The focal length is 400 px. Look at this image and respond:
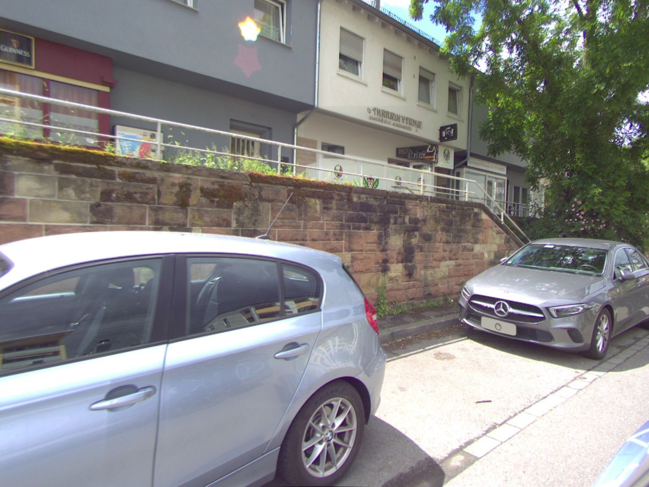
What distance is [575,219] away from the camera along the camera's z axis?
39.2 feet

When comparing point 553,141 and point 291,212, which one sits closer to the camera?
point 291,212

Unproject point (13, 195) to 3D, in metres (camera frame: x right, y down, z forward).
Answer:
(-2.60, -0.39, 3.34)

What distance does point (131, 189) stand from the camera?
388 cm

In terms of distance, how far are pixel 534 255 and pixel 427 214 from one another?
6.95 feet

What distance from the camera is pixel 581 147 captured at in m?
11.5

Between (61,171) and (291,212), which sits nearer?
(61,171)

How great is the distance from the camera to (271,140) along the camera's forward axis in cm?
509

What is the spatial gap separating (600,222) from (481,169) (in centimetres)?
700

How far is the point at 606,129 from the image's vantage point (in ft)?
40.4

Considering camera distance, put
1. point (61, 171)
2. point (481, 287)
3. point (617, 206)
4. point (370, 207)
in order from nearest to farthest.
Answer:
1. point (61, 171)
2. point (481, 287)
3. point (370, 207)
4. point (617, 206)

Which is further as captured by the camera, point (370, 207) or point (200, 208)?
point (370, 207)

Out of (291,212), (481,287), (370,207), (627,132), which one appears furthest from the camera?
(627,132)

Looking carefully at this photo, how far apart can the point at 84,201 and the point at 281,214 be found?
2150 mm

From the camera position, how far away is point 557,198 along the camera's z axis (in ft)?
43.8

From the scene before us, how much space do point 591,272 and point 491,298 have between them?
1.35 metres

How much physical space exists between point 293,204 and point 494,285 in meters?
2.85

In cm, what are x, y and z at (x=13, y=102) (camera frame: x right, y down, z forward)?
(-295, -129, 376)

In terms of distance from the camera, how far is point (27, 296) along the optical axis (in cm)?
257

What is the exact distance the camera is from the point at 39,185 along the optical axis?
11.2 ft

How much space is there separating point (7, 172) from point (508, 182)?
2051cm

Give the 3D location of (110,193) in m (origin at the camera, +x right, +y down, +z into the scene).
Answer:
(-2.02, -0.45, 3.77)

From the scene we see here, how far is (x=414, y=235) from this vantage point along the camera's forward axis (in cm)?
683
